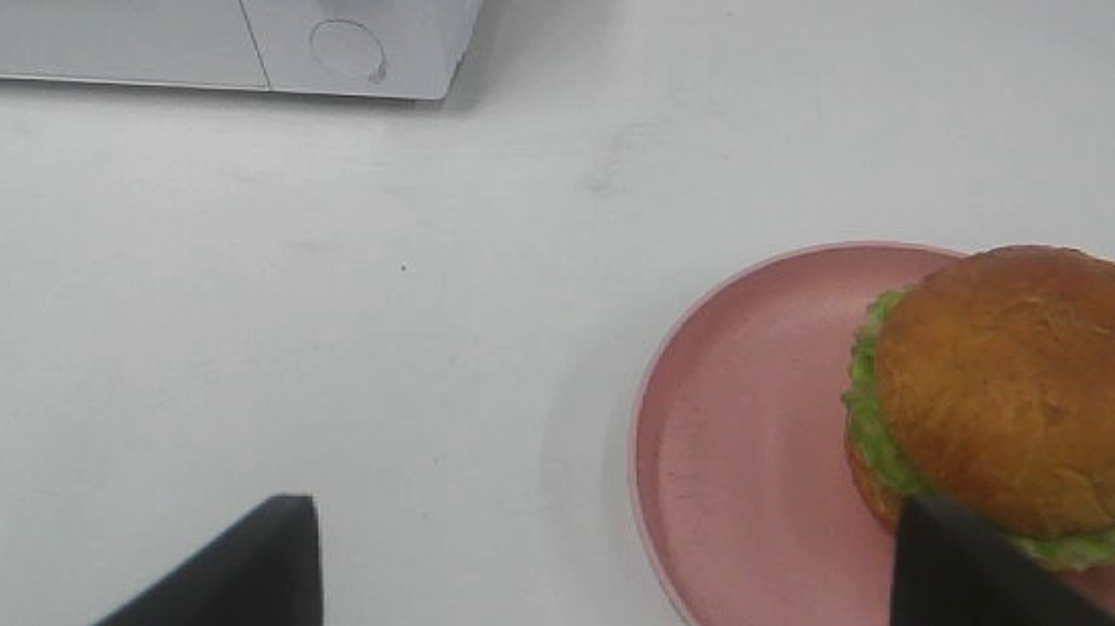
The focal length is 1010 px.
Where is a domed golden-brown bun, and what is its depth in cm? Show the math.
Pixel: (1036, 385)
Endpoints: (1017, 247), (1067, 533)
Apparent size = √((1067 − 1017)² + (533 − 247)²) = 290 px
True size ≈ 9.4 cm
Distance = focal length × true size ÷ apparent size = 1010 × 9.4 ÷ 290 = 32.7 cm
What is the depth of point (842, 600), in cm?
36.1
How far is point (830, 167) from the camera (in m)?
0.510
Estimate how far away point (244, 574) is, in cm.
9.4
